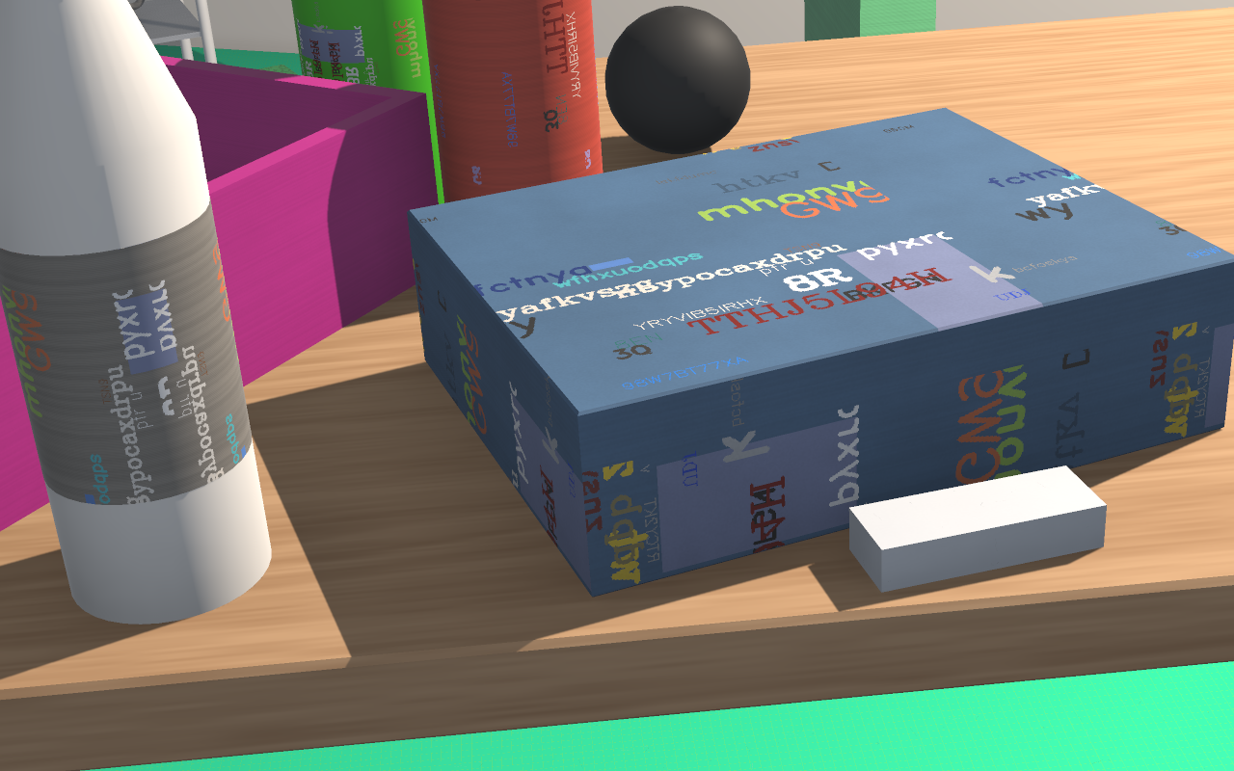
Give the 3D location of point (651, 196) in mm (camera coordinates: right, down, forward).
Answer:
(12, -67, 623)

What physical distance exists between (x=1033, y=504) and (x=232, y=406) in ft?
0.76

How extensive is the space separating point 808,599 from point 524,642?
0.266 feet

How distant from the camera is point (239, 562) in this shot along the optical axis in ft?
1.69

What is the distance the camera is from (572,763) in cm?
176.0

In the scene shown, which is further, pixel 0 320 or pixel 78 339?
pixel 0 320

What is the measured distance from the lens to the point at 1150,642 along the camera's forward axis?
502 millimetres

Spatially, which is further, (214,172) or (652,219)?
(214,172)

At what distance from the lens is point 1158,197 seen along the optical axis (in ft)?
2.48

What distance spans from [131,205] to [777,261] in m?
0.21

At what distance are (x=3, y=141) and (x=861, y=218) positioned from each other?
27.9 cm

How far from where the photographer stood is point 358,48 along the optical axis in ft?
2.42

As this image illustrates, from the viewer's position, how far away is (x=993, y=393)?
52.9 centimetres

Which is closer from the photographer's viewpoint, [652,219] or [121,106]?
[121,106]

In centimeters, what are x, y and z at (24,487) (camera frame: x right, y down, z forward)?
(-19.0, 3.3, 56.4)

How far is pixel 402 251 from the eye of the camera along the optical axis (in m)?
0.71

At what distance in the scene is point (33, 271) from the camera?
0.46 meters
